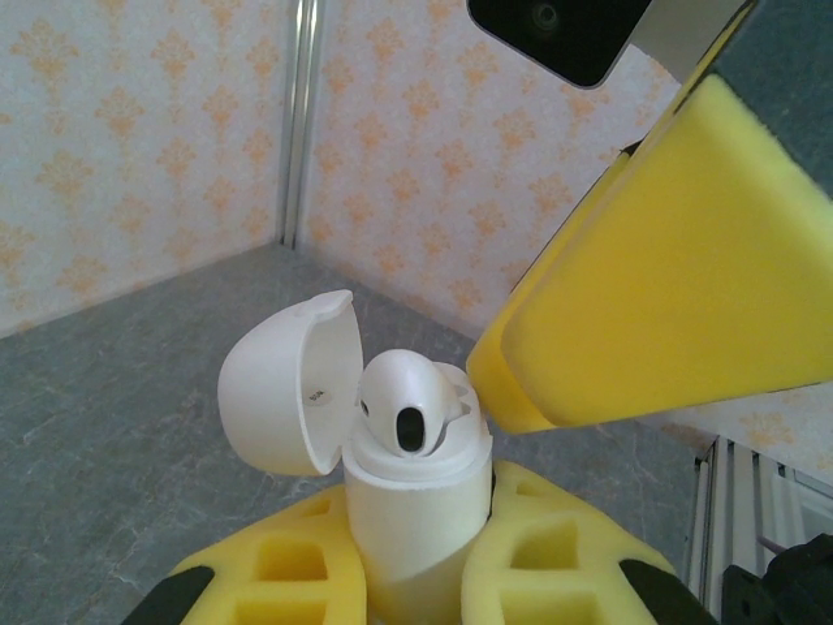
A gripper closing on the seated white earbud at (409, 397) needs an opening of about 1.3 cm.
The seated white earbud at (409, 397) sits 6.3 cm from the camera.
The lid at (288, 387) lies at roughly 6.3 cm from the camera.
